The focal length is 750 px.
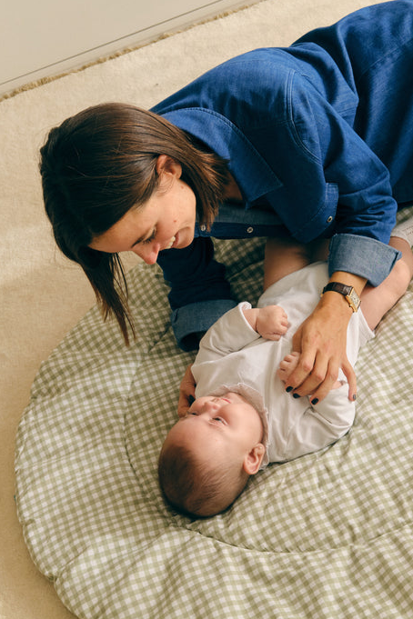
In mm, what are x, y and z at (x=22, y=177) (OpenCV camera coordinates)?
(-567, -406, 2324)

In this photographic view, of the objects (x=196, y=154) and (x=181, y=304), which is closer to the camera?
(x=196, y=154)

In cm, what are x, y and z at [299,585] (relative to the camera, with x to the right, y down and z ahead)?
(15, 46, 122)

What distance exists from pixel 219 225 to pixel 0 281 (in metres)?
0.86

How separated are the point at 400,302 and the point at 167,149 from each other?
62cm

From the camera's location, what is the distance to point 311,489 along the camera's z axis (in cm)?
131

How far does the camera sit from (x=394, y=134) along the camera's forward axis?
1536 millimetres

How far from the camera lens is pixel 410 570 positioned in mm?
1183

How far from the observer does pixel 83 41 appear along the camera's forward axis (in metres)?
2.57

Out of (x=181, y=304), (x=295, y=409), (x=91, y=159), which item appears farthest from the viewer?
(x=181, y=304)

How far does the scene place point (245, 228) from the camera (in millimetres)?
1468

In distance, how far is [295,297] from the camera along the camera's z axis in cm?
145

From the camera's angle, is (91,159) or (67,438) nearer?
(91,159)

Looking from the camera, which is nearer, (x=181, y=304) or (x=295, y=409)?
(x=295, y=409)

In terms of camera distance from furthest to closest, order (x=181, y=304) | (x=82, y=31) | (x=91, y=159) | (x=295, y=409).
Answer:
(x=82, y=31), (x=181, y=304), (x=295, y=409), (x=91, y=159)

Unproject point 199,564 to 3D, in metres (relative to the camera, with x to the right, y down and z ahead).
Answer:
(-0.01, 0.44, 1.28)

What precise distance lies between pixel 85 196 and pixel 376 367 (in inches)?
25.9

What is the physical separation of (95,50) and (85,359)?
138cm

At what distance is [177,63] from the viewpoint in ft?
8.12

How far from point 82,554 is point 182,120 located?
2.58ft

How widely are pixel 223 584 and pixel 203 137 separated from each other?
0.75 meters

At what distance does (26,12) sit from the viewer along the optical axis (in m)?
2.46

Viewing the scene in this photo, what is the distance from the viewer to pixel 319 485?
1.32 meters
